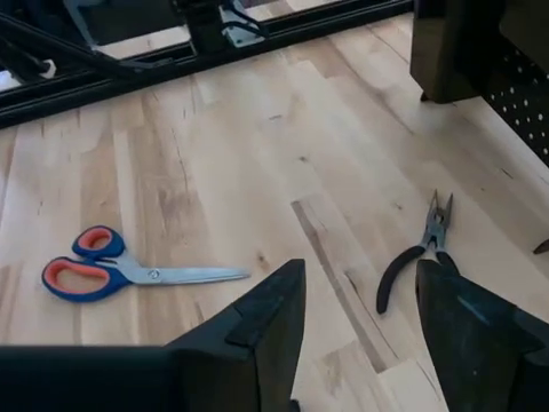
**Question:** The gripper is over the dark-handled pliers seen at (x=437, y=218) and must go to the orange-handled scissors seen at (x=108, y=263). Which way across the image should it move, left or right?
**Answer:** left

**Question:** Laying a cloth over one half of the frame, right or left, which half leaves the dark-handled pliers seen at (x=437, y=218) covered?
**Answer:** right

